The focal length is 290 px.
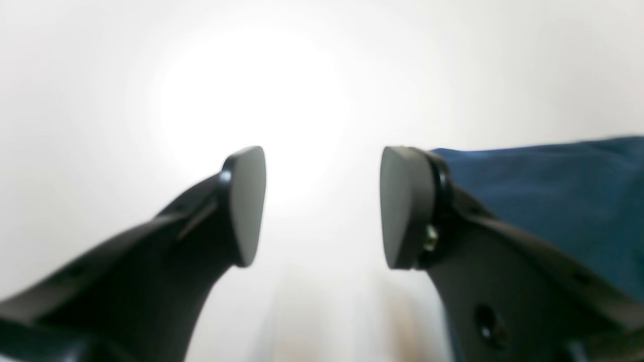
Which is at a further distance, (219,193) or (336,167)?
(336,167)

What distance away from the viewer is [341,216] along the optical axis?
201 mm

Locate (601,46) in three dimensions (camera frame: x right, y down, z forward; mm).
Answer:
(269, -129, 268)

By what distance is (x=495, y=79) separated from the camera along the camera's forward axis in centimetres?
24.5

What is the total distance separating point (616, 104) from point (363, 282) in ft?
0.905

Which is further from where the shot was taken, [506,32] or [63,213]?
[506,32]

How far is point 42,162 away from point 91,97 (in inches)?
2.15

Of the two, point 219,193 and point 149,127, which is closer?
point 219,193

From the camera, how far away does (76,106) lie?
0.208 meters

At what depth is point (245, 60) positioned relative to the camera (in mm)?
230

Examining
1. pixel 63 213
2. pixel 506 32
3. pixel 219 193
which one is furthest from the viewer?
pixel 506 32

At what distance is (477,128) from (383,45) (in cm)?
10.4

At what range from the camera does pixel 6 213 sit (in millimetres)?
183

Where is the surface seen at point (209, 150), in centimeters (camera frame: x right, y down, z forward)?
(-8.0, -2.2, 20.7)

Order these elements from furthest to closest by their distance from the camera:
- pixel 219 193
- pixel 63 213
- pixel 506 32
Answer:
pixel 506 32 → pixel 63 213 → pixel 219 193

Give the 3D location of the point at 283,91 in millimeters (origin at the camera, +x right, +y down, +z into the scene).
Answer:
(-30, -70, 225)

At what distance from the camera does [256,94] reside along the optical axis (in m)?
0.223

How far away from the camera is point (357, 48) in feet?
0.796

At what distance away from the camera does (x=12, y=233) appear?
7.09 inches

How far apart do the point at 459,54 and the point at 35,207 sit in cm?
33.6

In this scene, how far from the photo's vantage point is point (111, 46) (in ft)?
0.733

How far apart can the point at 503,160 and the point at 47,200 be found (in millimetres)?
320

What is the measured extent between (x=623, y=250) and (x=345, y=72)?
246mm
